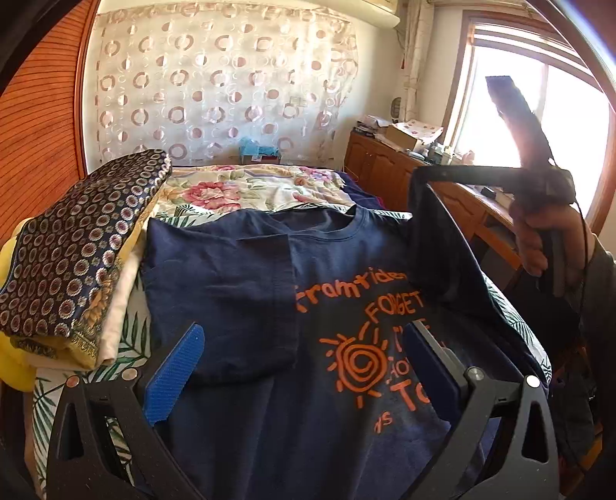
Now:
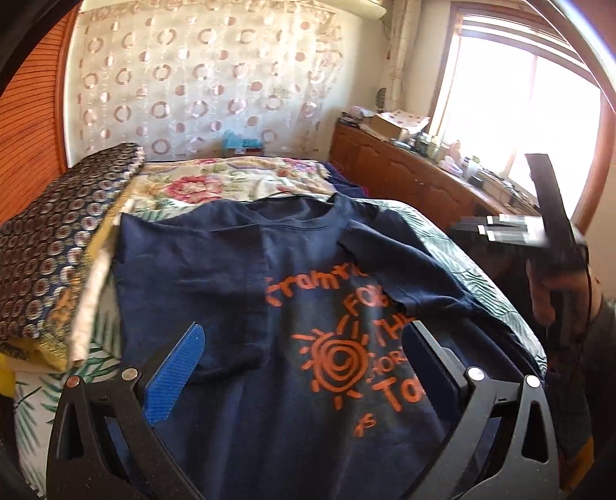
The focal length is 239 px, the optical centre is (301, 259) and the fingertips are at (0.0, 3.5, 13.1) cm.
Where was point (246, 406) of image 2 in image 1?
[275, 404]
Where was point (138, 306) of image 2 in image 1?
[168, 309]
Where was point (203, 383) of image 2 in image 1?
[234, 383]
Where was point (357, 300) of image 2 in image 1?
[378, 309]
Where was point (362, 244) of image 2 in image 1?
[382, 255]
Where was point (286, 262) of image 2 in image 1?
[311, 272]
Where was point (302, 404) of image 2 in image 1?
[326, 402]
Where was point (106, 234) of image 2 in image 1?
[135, 238]
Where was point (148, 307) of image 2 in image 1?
[178, 310]
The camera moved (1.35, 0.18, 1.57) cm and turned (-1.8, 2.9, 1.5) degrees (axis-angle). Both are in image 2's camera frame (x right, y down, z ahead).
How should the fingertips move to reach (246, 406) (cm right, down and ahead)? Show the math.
Match in image 1: (275, 404)
Lens distortion: too large to triangulate
Estimated depth ≈ 13.7 cm
Right of the camera ≈ -3.8 cm
Down from the camera ≈ 10.0 cm
From the fingertips = (right, down, depth) - fingertips = (-3.8, 10.0, 13.7) - (0.0, 3.5, 13.1) = (-3.8, 6.5, 0.6) cm
Between the fingers? no
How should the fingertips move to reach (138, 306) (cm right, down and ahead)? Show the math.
Match in image 1: (168, 309)
Lens distortion: too large to triangulate
Estimated depth ≈ 16.8 cm
Right of the camera ≈ -14.1 cm
Down from the camera ≈ 4.1 cm
From the fingertips = (right, down, depth) - fingertips = (-14.1, 4.1, 16.8) - (0.0, 3.5, 13.1) = (-14.1, 0.6, 3.7) cm
Between the fingers? no
